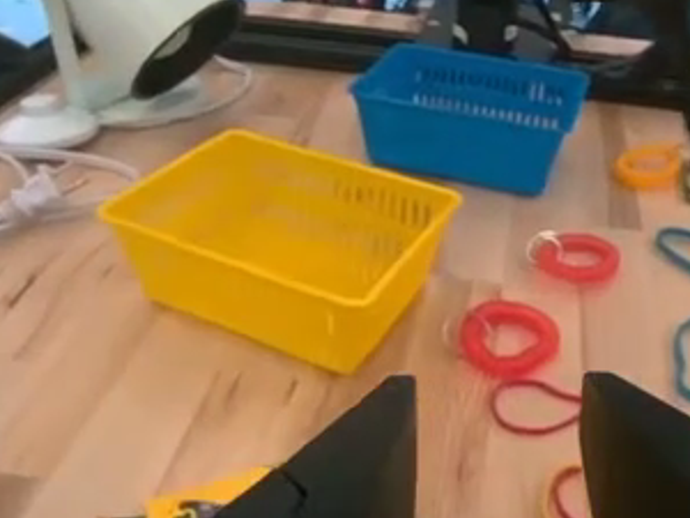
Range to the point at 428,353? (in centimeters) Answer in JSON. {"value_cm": 37.6}
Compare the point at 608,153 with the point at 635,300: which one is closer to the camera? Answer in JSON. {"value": "point at 635,300"}
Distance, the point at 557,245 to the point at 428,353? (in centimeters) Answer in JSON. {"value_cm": 12.9}
